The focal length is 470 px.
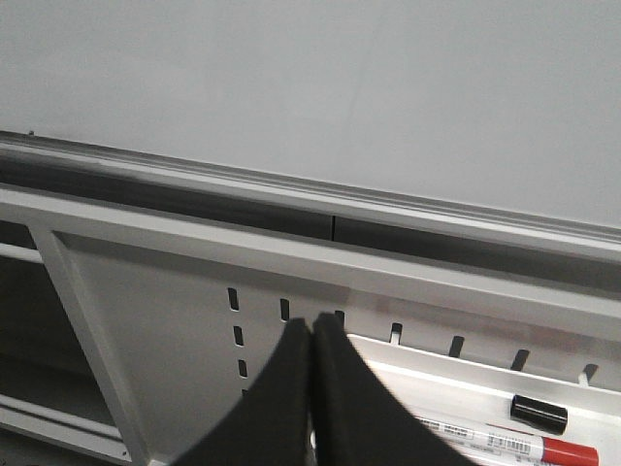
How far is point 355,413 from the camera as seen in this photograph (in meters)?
0.073

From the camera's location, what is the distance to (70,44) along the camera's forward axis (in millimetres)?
256

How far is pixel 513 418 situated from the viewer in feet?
1.038

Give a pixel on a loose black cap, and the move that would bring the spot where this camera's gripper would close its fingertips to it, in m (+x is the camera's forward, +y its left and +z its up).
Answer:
(539,413), offset (0.196, -0.146, -0.092)

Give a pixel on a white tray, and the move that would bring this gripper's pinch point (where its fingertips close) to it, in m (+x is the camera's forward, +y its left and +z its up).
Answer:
(466, 389), offset (0.215, -0.105, -0.084)

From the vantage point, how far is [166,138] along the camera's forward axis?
0.908 feet

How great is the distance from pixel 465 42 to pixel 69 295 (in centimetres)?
34.8

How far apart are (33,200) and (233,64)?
0.195 m

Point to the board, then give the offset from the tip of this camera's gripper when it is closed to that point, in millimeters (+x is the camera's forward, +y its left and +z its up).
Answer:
(340,87), offset (115, -12, 98)

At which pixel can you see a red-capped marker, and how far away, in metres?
(505, 442), 0.299 metres

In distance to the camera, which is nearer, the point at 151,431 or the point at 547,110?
the point at 547,110

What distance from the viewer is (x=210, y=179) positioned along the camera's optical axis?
28.3 centimetres

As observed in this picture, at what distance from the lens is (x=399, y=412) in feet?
0.240

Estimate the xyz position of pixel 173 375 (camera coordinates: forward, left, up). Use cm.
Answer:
(44.4, 13.1, -14.2)

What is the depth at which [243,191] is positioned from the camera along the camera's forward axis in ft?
0.915

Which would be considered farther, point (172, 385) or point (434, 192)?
point (172, 385)

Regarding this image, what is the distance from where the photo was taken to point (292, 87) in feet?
0.782

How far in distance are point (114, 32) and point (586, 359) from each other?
33.5 cm

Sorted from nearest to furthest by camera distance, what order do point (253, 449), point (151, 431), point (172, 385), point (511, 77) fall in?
point (253, 449) < point (511, 77) < point (172, 385) < point (151, 431)

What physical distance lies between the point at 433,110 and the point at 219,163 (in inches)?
4.89

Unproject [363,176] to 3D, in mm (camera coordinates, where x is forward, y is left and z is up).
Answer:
(257, -27, 25)
